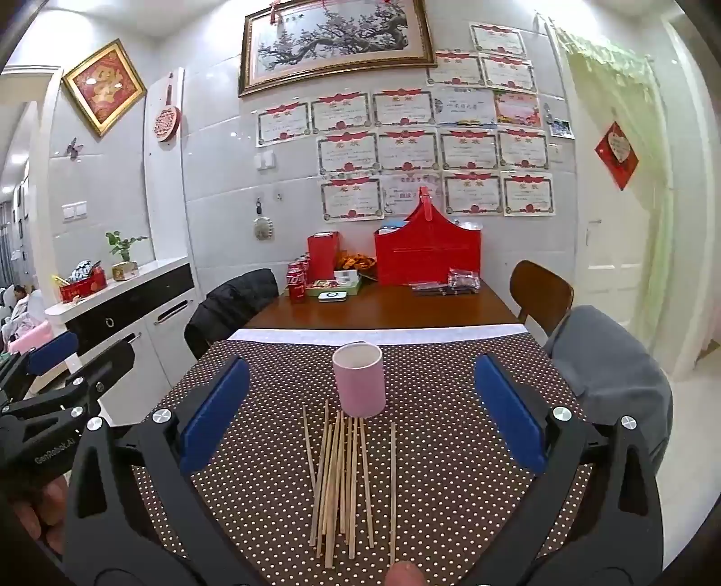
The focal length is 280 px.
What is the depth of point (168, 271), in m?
1.20
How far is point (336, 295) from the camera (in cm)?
97.0
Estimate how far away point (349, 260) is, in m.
1.15
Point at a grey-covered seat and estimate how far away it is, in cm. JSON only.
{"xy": [594, 354], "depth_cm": 43.4}
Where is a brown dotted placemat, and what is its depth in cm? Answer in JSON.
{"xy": [462, 483], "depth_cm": 27.3}
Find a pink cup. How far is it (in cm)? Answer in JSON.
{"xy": [369, 383], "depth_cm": 40.9}
